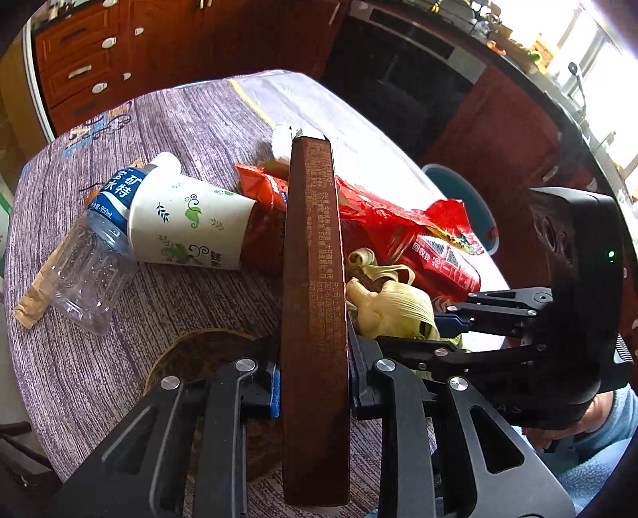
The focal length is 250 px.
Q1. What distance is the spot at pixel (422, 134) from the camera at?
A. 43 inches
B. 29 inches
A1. B

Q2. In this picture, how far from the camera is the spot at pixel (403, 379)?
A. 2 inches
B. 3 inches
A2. B

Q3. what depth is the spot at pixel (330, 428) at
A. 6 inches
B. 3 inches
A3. B

